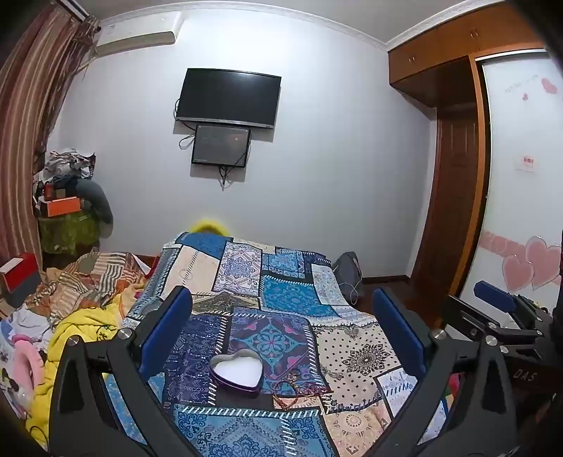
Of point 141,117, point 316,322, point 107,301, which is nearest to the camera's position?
point 316,322

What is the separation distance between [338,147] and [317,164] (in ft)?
0.780

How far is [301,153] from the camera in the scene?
1602 millimetres

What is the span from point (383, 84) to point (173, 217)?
2.226 meters

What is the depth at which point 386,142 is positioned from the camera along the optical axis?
1729 millimetres

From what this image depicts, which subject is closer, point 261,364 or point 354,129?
point 261,364

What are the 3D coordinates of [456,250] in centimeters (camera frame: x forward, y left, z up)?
(149.1, -159.2, -22.3)

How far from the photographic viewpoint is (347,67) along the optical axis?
1.479 m

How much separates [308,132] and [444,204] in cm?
149.7

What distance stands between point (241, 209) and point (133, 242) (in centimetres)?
96.5

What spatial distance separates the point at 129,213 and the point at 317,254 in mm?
1468

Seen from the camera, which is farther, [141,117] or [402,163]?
[402,163]

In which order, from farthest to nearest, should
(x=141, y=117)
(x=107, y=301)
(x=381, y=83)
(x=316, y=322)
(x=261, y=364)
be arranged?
(x=381, y=83) > (x=141, y=117) > (x=107, y=301) > (x=316, y=322) > (x=261, y=364)

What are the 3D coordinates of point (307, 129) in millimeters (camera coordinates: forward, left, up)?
(1565, -193, 756)

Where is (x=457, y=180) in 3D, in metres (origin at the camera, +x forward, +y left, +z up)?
(1.515, -1.663, 0.436)

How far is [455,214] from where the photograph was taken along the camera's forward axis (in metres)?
1.548

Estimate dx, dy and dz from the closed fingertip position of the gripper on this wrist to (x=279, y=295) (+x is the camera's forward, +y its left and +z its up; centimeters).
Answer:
(63.7, 0.8, -22.0)

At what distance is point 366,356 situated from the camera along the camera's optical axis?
1.304 ft

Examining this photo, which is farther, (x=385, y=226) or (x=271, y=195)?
(x=385, y=226)

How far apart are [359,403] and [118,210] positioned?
6.220 ft

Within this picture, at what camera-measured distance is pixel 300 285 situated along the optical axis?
2.813 ft

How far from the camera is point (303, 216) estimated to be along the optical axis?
68.33 inches

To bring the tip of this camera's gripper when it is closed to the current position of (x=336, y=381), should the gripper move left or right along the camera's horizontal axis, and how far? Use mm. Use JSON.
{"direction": "right", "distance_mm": 110}

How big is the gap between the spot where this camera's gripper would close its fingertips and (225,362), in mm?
317

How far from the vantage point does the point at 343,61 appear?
1.457 meters

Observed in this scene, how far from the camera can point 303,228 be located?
176.4 cm

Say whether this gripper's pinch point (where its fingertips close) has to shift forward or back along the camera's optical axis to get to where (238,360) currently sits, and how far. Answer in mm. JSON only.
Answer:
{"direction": "forward", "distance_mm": 215}
